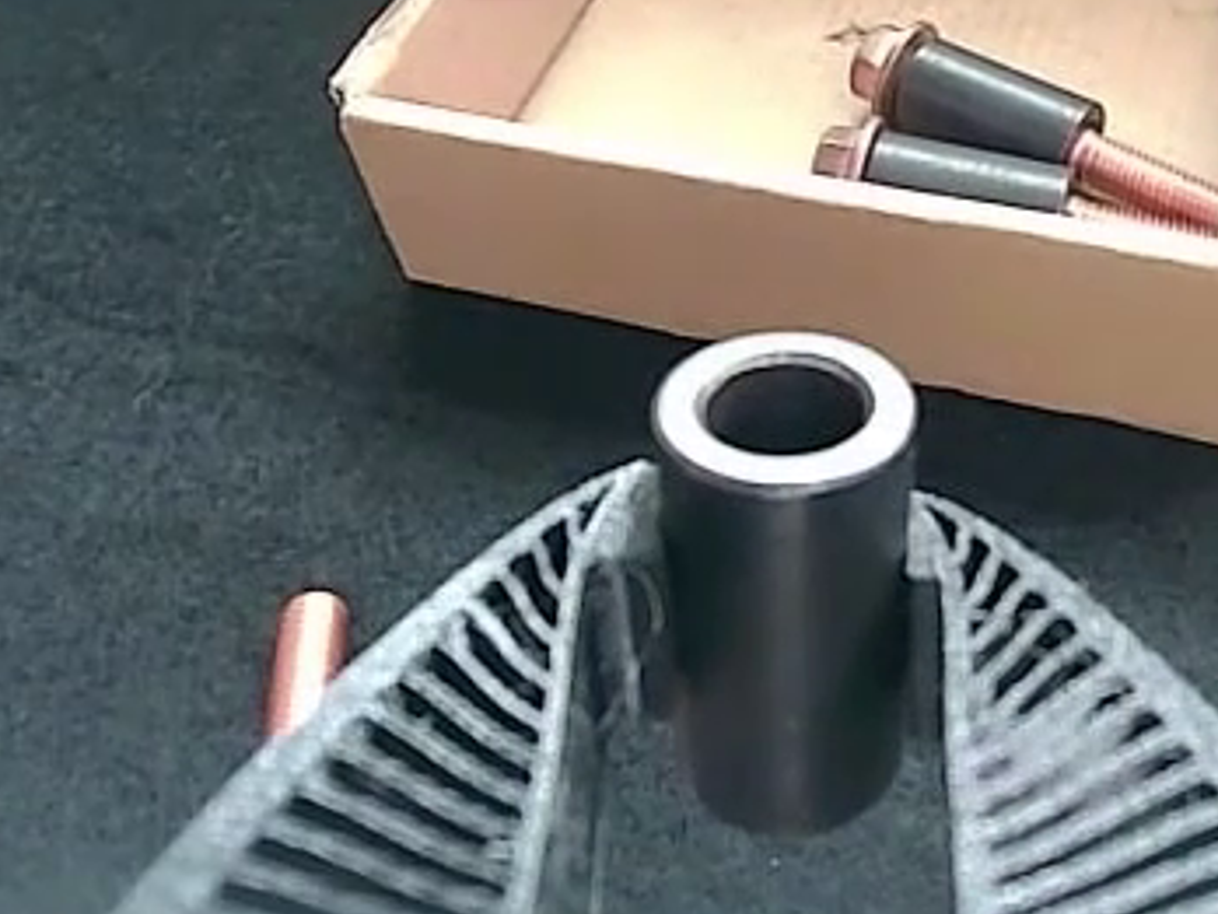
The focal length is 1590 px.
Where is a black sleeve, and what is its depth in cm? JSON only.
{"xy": [778, 600], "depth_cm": 11.2}
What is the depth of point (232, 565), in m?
0.23
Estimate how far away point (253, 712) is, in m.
0.22
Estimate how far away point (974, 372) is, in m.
0.24
